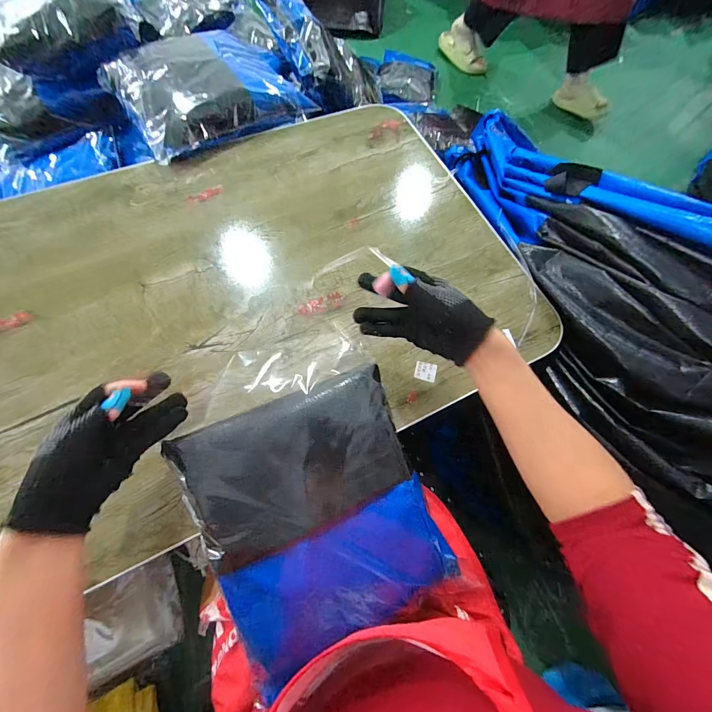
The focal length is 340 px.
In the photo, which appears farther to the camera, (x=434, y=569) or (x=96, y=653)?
(x=96, y=653)

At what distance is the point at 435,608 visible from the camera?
1.312 ft

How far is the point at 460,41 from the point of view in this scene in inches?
56.99

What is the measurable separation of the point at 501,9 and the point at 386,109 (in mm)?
1200

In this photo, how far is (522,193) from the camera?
2.014 feet

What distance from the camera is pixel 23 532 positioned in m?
0.26

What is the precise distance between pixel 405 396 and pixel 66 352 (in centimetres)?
46.7

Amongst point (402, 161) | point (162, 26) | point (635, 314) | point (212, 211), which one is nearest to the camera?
point (635, 314)

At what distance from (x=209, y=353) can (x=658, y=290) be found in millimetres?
604

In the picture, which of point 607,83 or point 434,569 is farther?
point 607,83

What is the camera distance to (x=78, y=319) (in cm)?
48.3

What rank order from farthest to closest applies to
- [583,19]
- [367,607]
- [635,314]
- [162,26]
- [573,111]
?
[573,111] > [583,19] > [162,26] > [635,314] > [367,607]

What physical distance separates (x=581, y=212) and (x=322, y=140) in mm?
464

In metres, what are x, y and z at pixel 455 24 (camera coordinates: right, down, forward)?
(0.418, -1.396, 1.431)

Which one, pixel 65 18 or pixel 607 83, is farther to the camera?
pixel 607 83

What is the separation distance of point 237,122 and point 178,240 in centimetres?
25.5

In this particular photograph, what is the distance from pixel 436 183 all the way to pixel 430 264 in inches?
6.47

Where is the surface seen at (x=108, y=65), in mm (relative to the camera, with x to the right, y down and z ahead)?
(-450, -529, 619)

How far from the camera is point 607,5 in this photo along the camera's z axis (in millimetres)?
1181

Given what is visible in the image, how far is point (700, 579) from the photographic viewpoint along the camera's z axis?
9.20 inches

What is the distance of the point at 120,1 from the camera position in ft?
1.97

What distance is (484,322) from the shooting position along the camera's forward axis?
1.124 feet

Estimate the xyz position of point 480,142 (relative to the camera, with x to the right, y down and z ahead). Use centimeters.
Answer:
(29.9, -51.2, 81.6)
